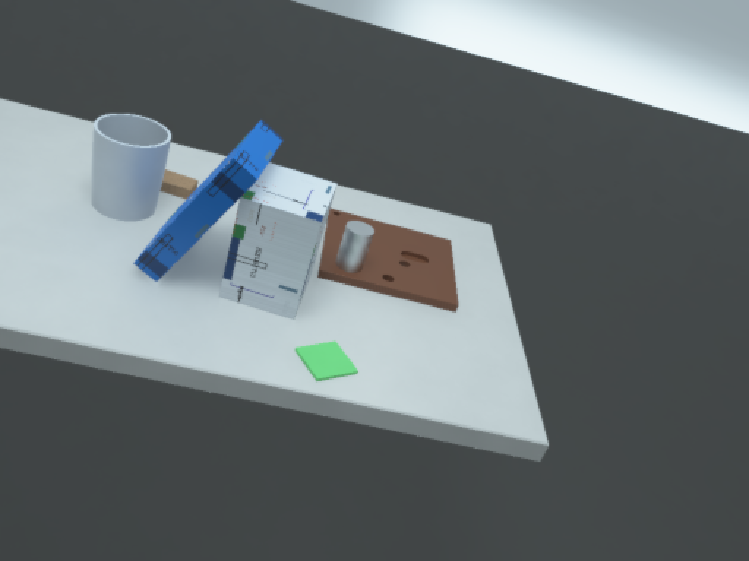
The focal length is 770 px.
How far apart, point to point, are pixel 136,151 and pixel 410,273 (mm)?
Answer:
388 millimeters
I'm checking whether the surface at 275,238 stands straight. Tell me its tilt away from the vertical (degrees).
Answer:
0 degrees
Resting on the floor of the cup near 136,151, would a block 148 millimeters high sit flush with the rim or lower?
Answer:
no
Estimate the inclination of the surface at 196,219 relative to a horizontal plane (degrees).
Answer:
90 degrees
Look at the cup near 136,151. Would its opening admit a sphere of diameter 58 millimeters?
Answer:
yes
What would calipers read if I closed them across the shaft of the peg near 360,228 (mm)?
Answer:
38 millimeters
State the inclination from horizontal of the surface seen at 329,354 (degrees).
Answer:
0 degrees
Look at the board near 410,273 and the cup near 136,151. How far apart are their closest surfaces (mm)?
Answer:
227 millimeters
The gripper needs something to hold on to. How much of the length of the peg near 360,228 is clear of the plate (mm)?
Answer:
58 millimeters
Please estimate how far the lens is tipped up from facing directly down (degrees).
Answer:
59 degrees
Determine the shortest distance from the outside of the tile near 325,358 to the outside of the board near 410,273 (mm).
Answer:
132 millimeters
